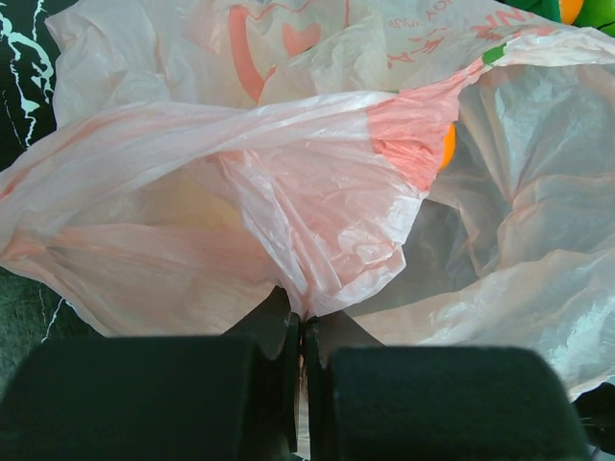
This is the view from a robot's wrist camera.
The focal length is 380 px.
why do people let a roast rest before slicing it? resting lets the juices settle back into the meat so it stays moist.
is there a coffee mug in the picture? no, there isn't
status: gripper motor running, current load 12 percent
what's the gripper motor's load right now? the gripper motor's load is 12 percent.
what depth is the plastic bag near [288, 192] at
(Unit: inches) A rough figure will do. 5
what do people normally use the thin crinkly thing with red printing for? carrying shopping
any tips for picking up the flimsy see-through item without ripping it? pinch a gathered fold and lift slowly
